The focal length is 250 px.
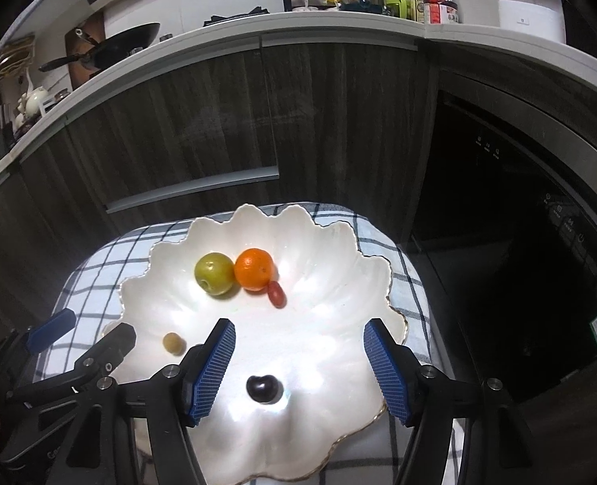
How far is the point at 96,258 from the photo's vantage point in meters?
0.35

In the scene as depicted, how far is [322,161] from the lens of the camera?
0.61 metres

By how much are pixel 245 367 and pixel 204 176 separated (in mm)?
533

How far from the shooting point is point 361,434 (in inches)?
6.11

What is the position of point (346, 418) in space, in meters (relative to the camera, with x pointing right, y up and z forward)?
(0.033, -0.122, 0.138)

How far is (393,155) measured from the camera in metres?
0.60

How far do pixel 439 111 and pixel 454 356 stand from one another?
61.7 cm

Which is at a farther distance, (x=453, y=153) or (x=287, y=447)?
(x=453, y=153)

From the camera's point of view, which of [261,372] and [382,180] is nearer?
[261,372]

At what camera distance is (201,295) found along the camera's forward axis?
0.903 feet

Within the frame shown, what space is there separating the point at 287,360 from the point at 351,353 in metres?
0.06

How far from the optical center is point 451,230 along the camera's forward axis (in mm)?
520

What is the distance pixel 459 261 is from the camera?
0.50 m

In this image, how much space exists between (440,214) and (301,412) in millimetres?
574

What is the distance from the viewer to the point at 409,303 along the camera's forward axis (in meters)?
0.25

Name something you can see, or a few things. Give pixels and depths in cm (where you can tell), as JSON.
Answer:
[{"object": "white scalloped plate", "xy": [336, 260], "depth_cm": 25.2}, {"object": "black appliance", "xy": [516, 260]}, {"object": "small yellow-green fruit", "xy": [174, 343], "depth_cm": 21.6}, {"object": "dark cherry", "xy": [263, 388], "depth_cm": 17.5}, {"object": "green fruit", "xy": [215, 273], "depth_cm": 25.1}, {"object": "cherry tomato", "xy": [276, 294], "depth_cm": 25.2}]

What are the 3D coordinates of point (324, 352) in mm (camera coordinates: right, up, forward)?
(24, -103, 215)

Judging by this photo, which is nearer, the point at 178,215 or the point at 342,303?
the point at 342,303
